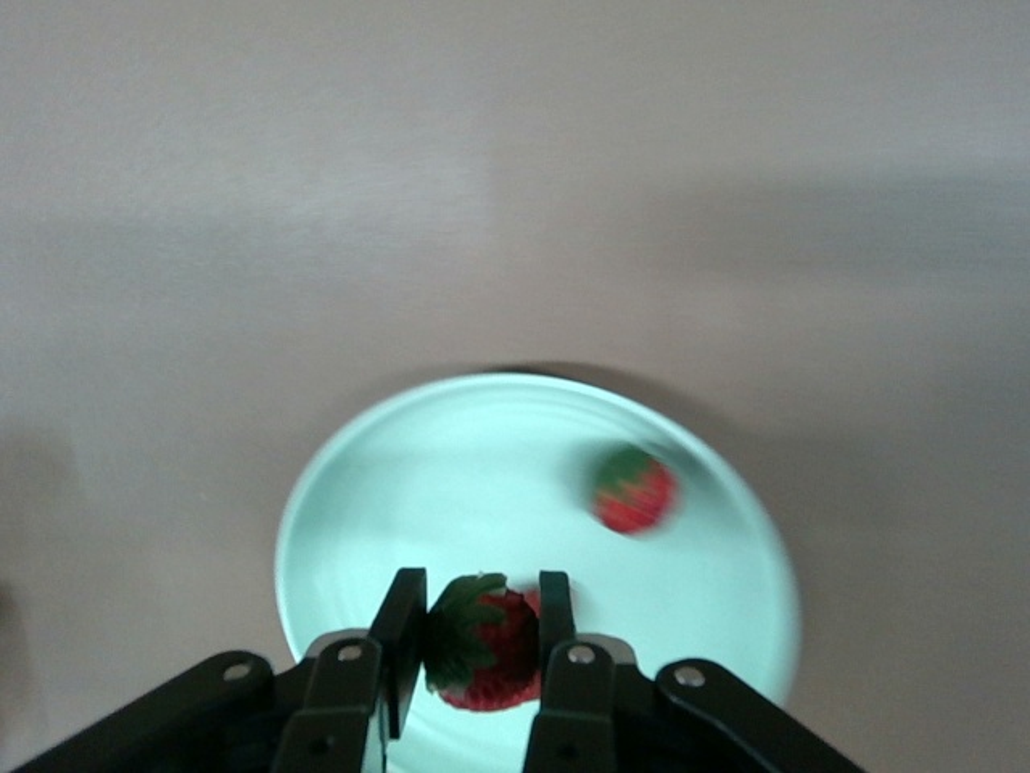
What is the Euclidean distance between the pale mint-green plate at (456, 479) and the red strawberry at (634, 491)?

7.6cm

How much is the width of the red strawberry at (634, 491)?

2.8cm

